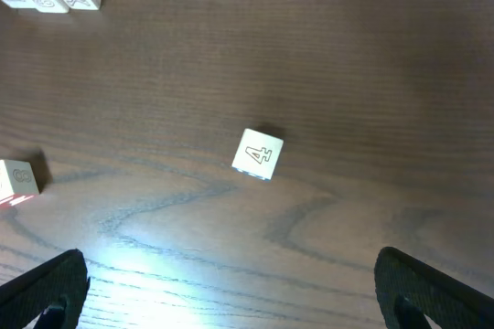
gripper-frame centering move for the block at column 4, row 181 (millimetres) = left by 174 and down by 37
